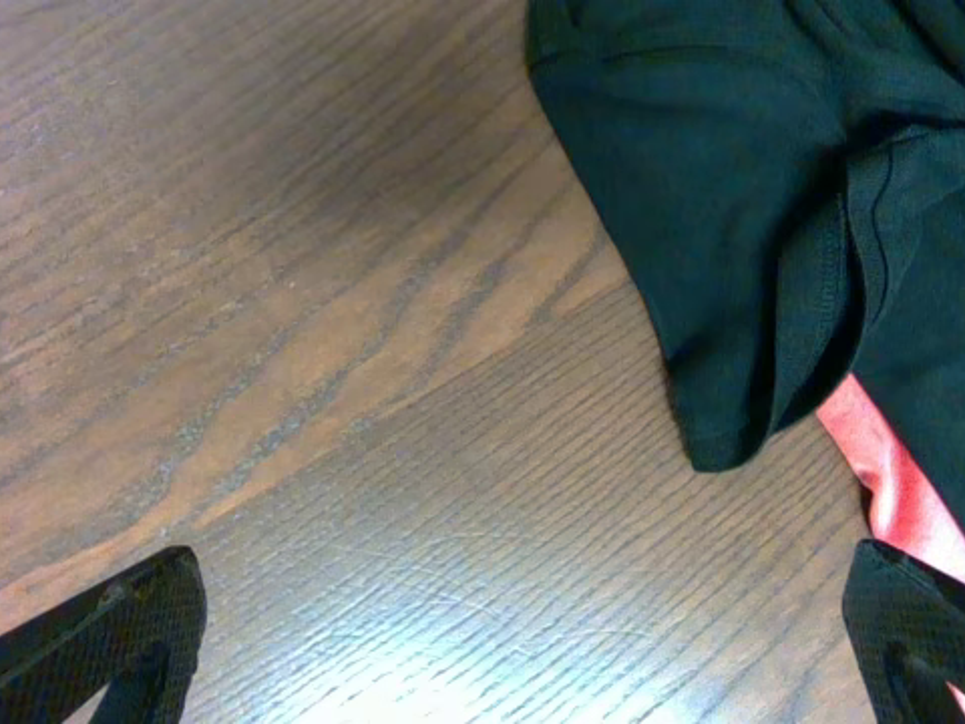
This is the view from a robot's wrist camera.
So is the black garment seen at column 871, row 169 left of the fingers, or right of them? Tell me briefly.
Right, as far as I can tell.
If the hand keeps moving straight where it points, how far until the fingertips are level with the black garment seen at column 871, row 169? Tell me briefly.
17.2 centimeters from the fingertips.
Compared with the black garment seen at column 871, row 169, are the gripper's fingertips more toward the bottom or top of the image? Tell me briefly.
The gripper's fingertips are nearer the bottom of the image than the black garment seen at column 871, row 169.
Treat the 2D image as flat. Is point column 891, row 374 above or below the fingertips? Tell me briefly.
Point column 891, row 374 appears above the fingertips in the 2D image.
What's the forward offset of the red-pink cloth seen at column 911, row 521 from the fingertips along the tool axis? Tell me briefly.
Estimated 13.1 centimeters.
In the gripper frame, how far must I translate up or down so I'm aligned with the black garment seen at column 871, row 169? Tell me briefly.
Roughly 3.6 centimeters up.
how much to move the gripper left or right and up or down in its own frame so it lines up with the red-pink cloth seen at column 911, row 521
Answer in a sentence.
The gripper should go 15.1 centimeters to the right and 9.0 centimeters down.
